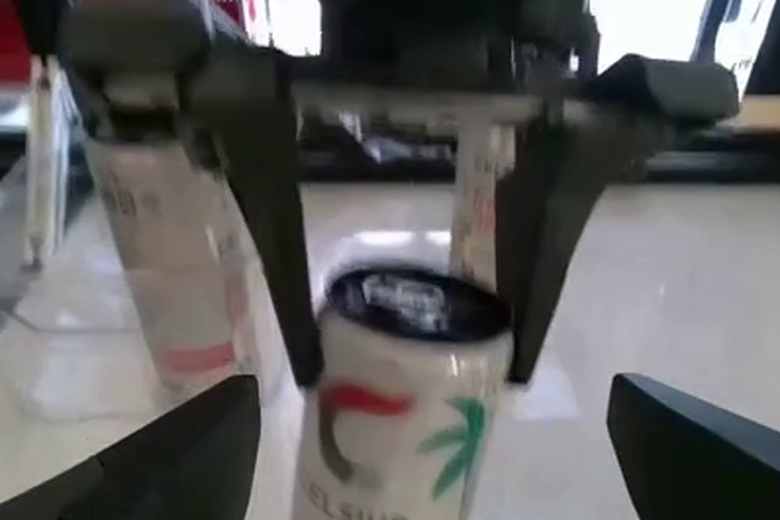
how far is the white can seen at [167, 201] off the gripper centerline, left or right? 9.7 centimetres left
How far must the end effector move forward until its tips are level with the white can seen at [167, 201]? 15.4 centimetres
